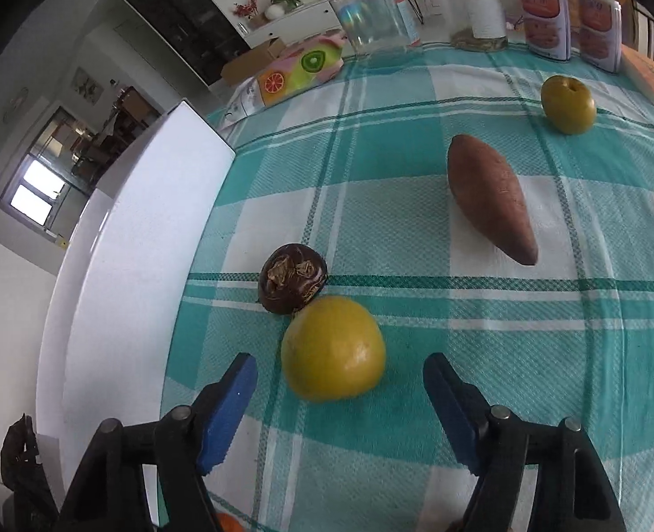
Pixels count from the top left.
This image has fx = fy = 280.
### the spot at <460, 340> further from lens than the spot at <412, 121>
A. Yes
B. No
B

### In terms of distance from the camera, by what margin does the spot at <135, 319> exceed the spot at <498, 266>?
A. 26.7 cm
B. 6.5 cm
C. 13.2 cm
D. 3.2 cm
B

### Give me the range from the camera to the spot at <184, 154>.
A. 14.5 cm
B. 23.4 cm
B

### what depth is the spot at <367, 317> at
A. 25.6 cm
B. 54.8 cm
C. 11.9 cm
C

